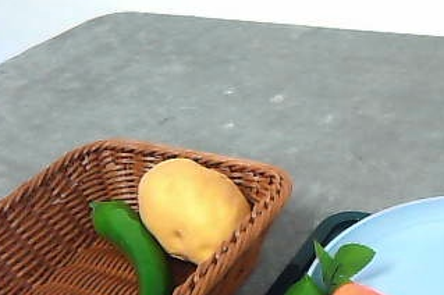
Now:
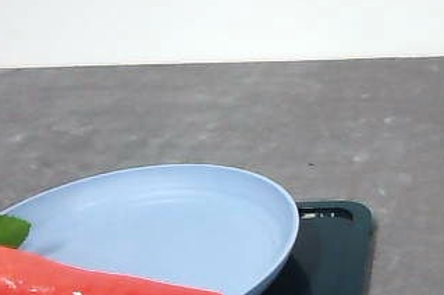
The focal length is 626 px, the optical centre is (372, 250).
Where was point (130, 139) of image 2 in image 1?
[432, 137]
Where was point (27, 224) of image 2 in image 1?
[371, 253]
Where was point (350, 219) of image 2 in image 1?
out of view
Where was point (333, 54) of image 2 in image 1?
out of view
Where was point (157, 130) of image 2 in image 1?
out of view
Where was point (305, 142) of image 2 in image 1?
out of view
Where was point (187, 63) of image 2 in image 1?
out of view
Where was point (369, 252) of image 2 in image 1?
out of view
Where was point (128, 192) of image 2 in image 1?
out of view
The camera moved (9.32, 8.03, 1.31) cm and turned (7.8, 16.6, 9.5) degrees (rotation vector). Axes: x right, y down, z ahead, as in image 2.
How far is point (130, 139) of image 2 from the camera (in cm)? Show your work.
Match in image 1: (432, 137)
Lens distortion: small
Corrected for the turn = (432, 137) rotated by (-7.8, -16.6, -9.5) degrees = (237, 229)
Parallax in x = 237 - 130 = 107 px
Pixels from centre = 237 - 372 = -135 px
Depth = (focal length * move right - pixels from centre * move ahead) / parallax = (626 * 9.32 - (-135) * 1.31) / 107 = (5834.32 - (-176.85)) / 107 = 6011.17 / 107 = 56.2 cm
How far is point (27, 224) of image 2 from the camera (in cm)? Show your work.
Match in image 1: (371, 253)
Lens distortion: small
Corrected for the turn = (371, 253) rotated by (-7.8, -16.6, -9.5) degrees = (192, 357)
Parallax in x = 192 - 27 = 165 px
Pixels from centre = 192 - 372 = -180 px
Depth = (focal length * move right - pixels from centre * move ahead) / parallax = (626 * 9.32 - (-180) * 1.31) / 165 = (5834.32 - (-235.8)) / 165 = 6070.12 / 165 = 36.8 cm
